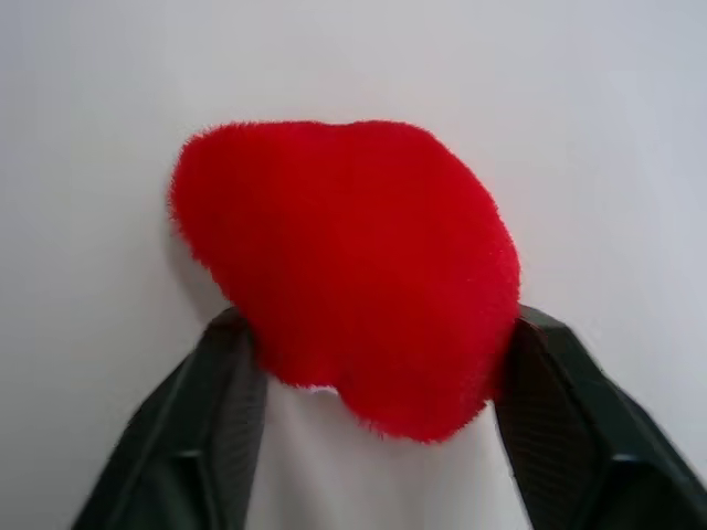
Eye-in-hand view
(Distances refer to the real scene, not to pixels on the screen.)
Tell me the distance between point 423,500 and point 432,350.
approx. 4 cm

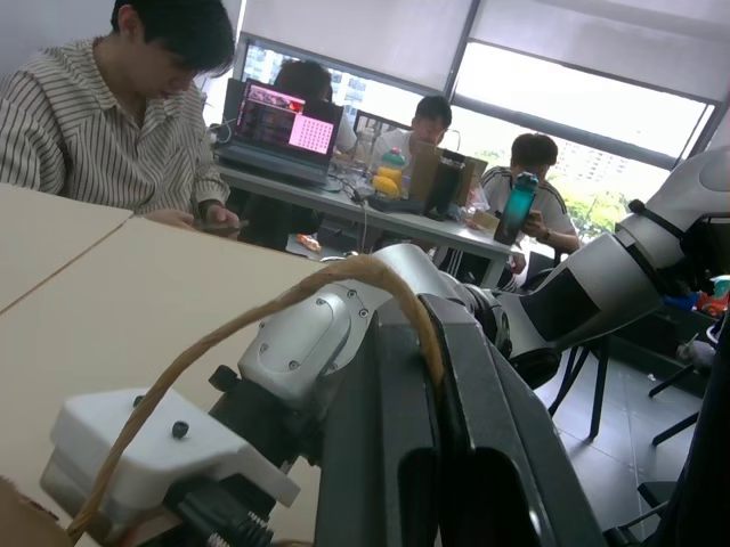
Tell me the distance between point 679,219 and point 721,217.
approx. 2 cm

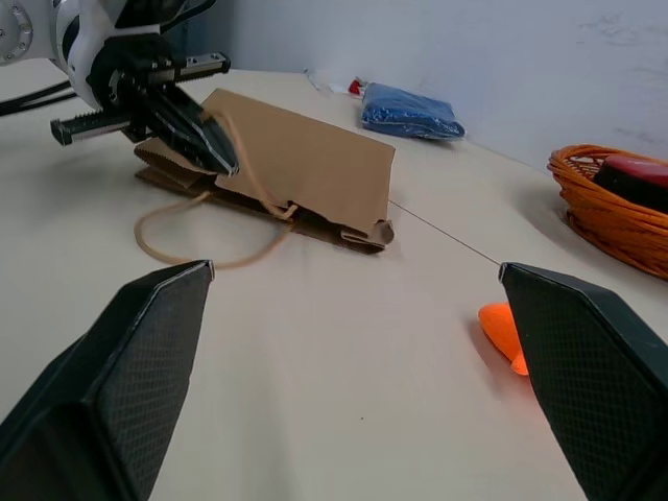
Tell me the distance between point 642,343 and point 566,279.
approx. 2 cm

